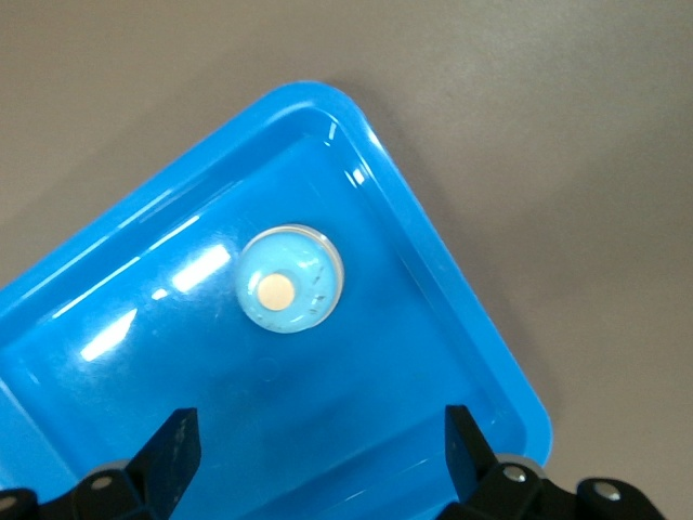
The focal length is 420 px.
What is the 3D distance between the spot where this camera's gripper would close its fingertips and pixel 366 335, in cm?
10.5

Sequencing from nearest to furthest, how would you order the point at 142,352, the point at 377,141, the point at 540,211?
1. the point at 377,141
2. the point at 540,211
3. the point at 142,352

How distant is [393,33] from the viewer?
0.777 ft

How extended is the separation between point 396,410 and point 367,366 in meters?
0.035

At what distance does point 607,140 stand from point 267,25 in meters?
0.206

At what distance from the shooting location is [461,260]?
0.255 m

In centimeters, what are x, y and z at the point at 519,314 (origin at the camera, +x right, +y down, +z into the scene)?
(10.5, 3.3, 25.7)

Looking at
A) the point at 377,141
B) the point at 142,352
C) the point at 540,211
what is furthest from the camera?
the point at 142,352

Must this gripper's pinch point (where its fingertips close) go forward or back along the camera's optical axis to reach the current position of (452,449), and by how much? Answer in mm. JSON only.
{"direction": "back", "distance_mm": 26}

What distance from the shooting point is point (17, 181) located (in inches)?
10.66

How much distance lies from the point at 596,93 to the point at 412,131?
0.104 m

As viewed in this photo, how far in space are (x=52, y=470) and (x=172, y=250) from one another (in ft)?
0.593

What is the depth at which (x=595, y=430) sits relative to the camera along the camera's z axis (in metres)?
0.266

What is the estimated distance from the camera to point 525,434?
238 millimetres

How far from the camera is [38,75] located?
258 mm

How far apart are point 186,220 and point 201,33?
111mm

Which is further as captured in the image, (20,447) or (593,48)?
(20,447)

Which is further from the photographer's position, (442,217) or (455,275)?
(442,217)

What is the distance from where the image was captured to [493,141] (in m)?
0.242

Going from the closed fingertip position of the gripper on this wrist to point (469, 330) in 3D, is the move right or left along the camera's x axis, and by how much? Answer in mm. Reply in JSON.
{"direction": "right", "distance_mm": 77}

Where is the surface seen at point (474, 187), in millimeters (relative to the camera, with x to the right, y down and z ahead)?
(75, -44, 247)

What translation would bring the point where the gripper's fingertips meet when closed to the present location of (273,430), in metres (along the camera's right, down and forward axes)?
(-0.040, 0.054, 0.118)

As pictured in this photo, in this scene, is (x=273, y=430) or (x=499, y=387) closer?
(x=499, y=387)

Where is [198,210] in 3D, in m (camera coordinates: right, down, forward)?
(-0.093, -0.032, 0.259)

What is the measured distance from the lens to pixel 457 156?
24.5 centimetres

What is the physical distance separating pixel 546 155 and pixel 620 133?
0.138 feet

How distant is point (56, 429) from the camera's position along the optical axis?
291 mm
